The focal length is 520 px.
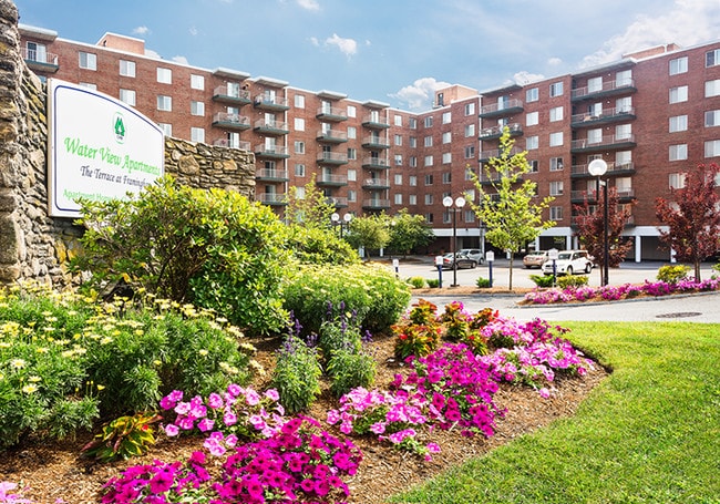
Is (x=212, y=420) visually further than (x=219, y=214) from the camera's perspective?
No

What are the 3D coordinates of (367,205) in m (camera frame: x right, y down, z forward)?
(0.86, -5.54, 61.47)

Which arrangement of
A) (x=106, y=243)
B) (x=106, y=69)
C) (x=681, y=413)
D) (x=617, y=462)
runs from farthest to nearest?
(x=106, y=69)
(x=106, y=243)
(x=681, y=413)
(x=617, y=462)

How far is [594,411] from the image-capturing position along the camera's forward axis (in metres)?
5.26

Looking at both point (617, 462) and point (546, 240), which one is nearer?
point (617, 462)

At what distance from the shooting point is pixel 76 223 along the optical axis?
664cm

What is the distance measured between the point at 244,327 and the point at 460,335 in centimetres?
299

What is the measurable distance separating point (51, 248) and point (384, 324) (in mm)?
4745

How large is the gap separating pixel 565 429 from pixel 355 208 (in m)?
56.3

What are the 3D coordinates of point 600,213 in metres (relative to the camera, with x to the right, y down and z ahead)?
(9.69, -1.56, 20.77)

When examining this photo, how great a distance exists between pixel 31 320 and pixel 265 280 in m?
2.36

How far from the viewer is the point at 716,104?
4094 cm

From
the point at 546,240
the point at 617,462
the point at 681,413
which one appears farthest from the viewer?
the point at 546,240

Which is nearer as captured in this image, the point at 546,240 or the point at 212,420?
the point at 212,420

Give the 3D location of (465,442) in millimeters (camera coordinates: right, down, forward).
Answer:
(906, 1631, 4422)

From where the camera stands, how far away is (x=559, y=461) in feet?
13.5

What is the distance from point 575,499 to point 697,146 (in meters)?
47.3

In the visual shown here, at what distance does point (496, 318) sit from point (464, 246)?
5362cm

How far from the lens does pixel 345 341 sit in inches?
219

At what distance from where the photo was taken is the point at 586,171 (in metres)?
48.3

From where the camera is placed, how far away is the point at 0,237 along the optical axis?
5566mm

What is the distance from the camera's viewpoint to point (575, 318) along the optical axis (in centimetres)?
1259

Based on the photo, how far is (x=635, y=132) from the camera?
4566 centimetres
